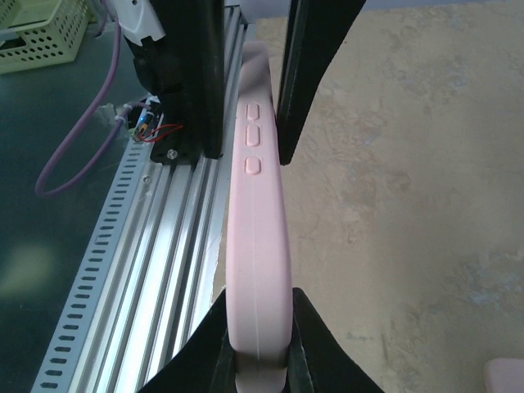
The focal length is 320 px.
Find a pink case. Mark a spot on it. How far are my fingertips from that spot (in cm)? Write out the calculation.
Where the fingertips would meet: pixel (264, 306), depth ~ 9.6 cm
Pink case: pixel (259, 291), depth ~ 5.3 cm
Forward = object depth - fingertip depth = 5.3 - 9.6 = -4.3 cm
Right of the fingertips ~ -0.1 cm
Down from the fingertips ~ -1.7 cm
Total distance = sqrt(forward**2 + right**2 + down**2) = sqrt((-4.3)**2 + (-0.1)**2 + (-1.7)**2) = 4.6 cm
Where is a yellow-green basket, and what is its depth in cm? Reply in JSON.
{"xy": [42, 32], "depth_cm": 56.0}
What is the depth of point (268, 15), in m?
0.66
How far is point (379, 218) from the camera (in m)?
0.37
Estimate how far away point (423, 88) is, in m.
0.47
